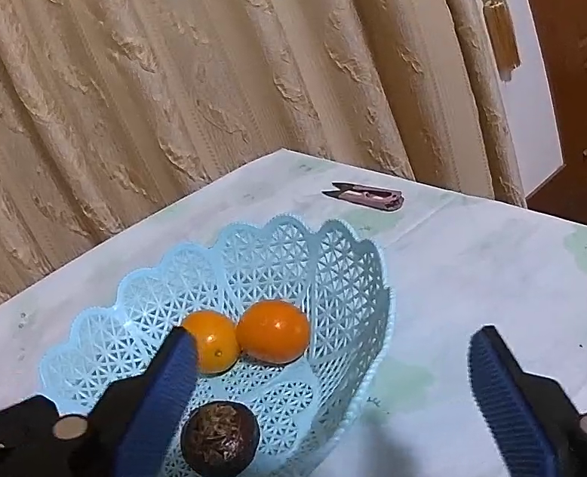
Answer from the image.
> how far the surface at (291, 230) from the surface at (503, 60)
108.8 cm
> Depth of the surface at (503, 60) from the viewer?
108.7 cm
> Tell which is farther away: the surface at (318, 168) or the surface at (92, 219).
The surface at (92, 219)
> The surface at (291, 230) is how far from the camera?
28.2 cm
